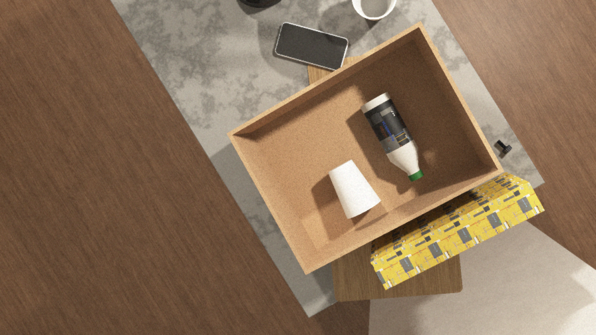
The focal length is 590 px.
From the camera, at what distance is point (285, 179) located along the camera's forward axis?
1.25m

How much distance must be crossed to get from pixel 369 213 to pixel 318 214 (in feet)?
0.35

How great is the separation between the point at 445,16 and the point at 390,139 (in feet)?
3.33

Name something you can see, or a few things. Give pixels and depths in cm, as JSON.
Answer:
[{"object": "cup", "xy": [352, 189], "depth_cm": 116.4}, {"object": "phone", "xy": [311, 46], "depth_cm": 121.5}, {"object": "bottle", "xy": [393, 135], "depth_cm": 115.4}, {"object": "box", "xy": [453, 228], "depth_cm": 103.4}]

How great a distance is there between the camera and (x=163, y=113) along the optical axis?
216.9 cm

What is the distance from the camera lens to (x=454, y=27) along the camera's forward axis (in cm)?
200.4

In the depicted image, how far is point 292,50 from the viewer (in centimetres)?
122.2

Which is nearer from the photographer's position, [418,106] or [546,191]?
[418,106]

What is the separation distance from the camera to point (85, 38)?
2185mm

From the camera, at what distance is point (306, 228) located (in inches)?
49.48

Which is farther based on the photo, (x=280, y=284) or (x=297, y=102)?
(x=280, y=284)

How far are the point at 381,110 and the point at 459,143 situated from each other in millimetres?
183

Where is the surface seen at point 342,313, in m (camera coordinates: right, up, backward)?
(0.160, -0.529, -2.142)

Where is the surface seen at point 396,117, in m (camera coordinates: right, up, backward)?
(0.194, 0.097, -1.159)

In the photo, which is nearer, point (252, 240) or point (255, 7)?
point (255, 7)

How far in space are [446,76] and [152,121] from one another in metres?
1.40

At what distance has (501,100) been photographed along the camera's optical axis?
2.00 metres

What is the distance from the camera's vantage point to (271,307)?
2.18 metres
